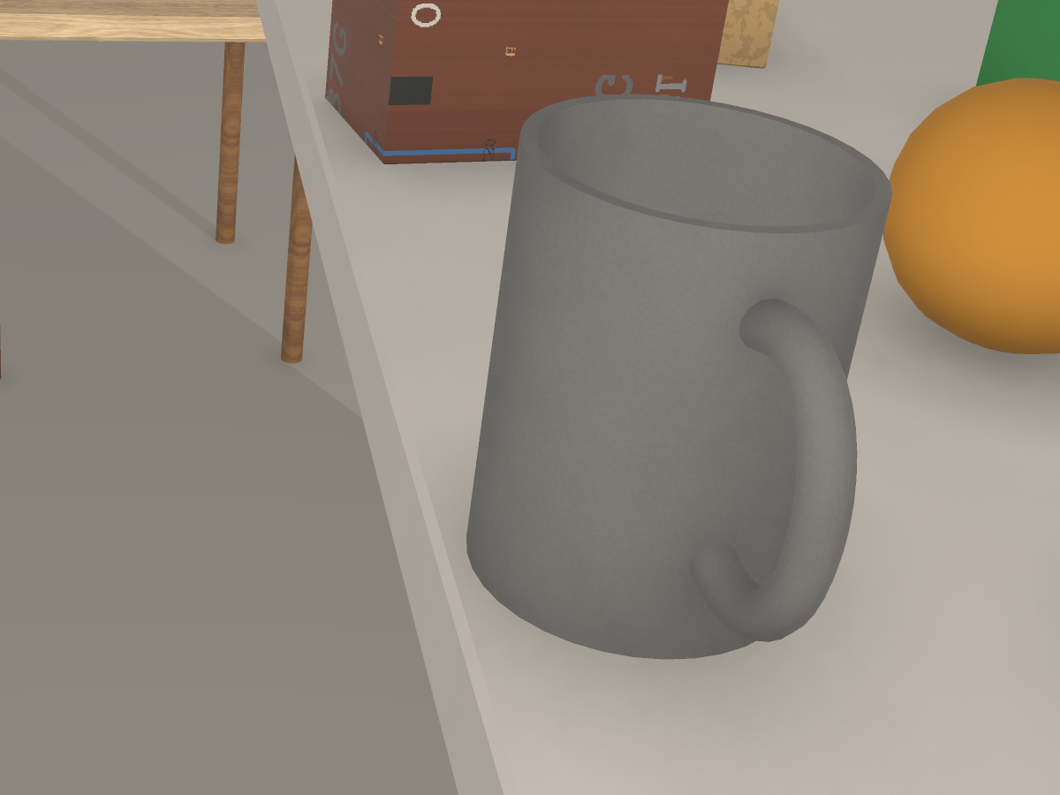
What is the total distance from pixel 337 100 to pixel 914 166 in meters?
0.213

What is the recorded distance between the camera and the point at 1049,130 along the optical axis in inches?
17.55

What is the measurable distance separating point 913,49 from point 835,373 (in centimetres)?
51.5

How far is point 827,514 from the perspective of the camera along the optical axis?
0.923 ft

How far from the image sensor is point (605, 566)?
327mm

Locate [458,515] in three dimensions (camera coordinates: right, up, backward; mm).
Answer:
(-15, -26, -373)

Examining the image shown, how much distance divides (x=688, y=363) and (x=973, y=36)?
0.545m

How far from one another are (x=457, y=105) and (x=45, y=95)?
8.536 ft

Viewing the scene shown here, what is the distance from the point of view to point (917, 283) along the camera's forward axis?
1.542 ft

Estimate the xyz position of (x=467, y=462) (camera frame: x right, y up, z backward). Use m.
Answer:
(-0.014, -0.015, -0.393)

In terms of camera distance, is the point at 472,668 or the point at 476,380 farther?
the point at 476,380

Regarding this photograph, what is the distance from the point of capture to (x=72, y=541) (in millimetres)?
1816

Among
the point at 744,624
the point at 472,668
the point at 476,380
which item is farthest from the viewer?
the point at 476,380

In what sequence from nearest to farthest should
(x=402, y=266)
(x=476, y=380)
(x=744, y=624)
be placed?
(x=744, y=624) → (x=476, y=380) → (x=402, y=266)

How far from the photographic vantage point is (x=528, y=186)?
1.030 feet

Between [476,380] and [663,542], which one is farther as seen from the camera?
[476,380]

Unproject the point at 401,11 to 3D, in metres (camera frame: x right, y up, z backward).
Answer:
(-0.040, 0.119, -0.528)

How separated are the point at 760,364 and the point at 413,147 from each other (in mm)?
269

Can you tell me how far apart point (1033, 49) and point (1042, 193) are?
22.0cm

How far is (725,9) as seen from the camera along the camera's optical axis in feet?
1.886

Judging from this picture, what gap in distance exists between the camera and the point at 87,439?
2000 millimetres

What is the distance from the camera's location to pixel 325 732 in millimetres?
1597

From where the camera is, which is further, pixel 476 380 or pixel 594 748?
pixel 476 380
